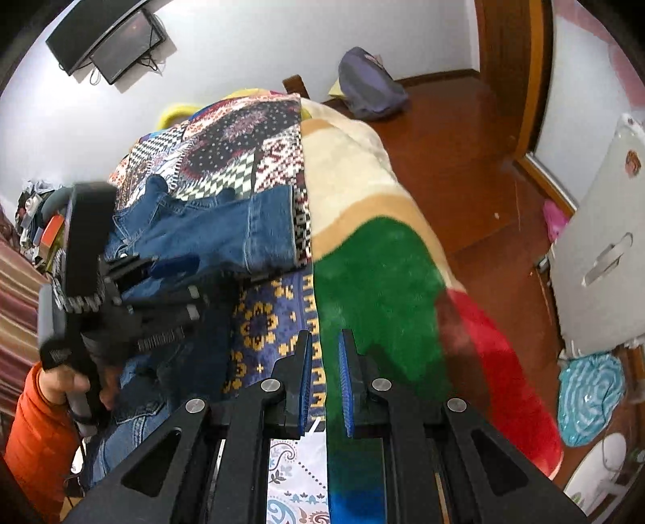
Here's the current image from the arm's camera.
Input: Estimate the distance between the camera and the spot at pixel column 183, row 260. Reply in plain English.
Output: 8.1 inches.
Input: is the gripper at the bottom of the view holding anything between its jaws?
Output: no, nothing
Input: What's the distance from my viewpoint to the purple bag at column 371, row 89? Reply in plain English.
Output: The depth is 41.9 inches.
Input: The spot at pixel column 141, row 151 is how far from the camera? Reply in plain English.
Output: Estimated at 21.9 inches.
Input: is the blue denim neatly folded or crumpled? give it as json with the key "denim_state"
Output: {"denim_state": "crumpled"}
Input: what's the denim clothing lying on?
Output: a bed with patterned covers
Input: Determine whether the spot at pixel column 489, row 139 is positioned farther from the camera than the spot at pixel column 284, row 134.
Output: Yes
